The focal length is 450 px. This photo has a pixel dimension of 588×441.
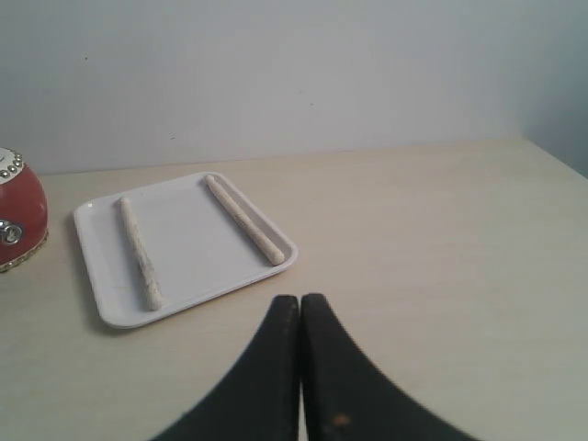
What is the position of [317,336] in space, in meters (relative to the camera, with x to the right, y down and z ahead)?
(0.005, 0.027, 0.092)

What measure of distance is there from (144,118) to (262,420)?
0.655 m

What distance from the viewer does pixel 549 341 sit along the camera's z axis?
1.231ft

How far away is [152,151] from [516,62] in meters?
0.560

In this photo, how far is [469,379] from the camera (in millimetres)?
344

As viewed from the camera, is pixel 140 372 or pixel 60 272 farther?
pixel 60 272

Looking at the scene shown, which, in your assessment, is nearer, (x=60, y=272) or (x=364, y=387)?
(x=364, y=387)

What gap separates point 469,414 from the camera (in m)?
0.319

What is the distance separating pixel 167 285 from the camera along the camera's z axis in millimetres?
448

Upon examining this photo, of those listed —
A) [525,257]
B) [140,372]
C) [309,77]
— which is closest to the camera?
[140,372]

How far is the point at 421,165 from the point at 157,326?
0.441m

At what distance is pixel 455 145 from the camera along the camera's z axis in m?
0.730

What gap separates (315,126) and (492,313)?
1.279 feet

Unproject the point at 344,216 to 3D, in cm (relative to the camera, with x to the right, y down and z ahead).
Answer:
(6.4, 1.6, 55.0)

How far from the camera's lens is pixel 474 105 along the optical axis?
70.3cm

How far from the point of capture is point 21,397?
340mm

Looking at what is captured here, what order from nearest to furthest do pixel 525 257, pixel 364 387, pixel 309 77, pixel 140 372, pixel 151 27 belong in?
pixel 364 387, pixel 140 372, pixel 525 257, pixel 151 27, pixel 309 77

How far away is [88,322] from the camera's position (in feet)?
1.333

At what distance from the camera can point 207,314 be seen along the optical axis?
16.15 inches

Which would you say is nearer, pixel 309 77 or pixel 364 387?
pixel 364 387

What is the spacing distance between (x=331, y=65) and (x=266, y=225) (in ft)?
0.885

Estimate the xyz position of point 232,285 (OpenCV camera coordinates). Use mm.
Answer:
(-57, 80, 438)

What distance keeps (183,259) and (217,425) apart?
1.422ft
